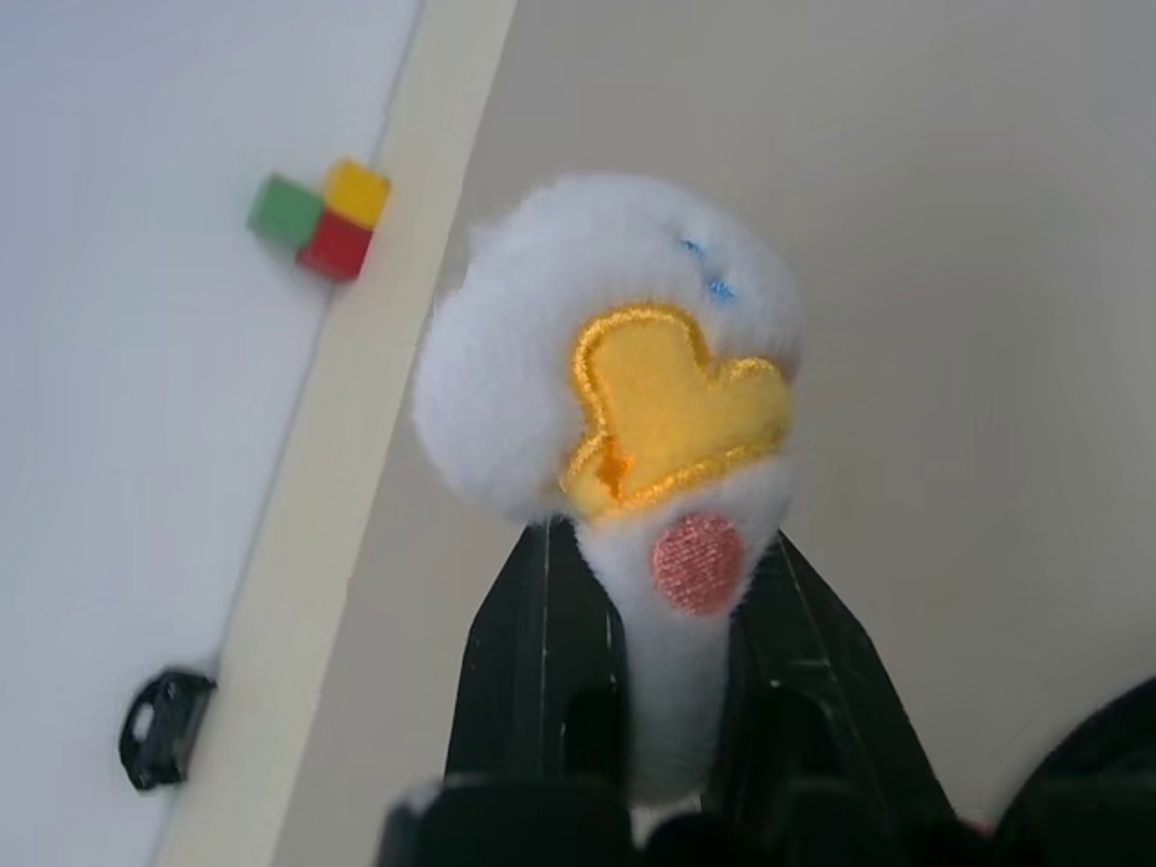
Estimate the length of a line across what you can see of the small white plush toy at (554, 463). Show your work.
Actual size ~ 3.8 cm
Endpoints: (415, 422), (777, 530)
Size in pixels = sqrt((777 - 415)**2 + (530 - 422)**2) = 378 px
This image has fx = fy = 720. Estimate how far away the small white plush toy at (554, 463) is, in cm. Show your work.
Distance from the camera = focal length * actual size / size in pixels = 720 * 3.8 / 378 = 7.2 cm
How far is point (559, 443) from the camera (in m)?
0.070
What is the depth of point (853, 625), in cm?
6.4
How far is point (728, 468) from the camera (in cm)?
6.5
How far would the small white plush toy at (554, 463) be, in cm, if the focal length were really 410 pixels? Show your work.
Distance from the camera = focal length * actual size / size in pixels = 410 * 3.8 / 378 = 4.1 cm
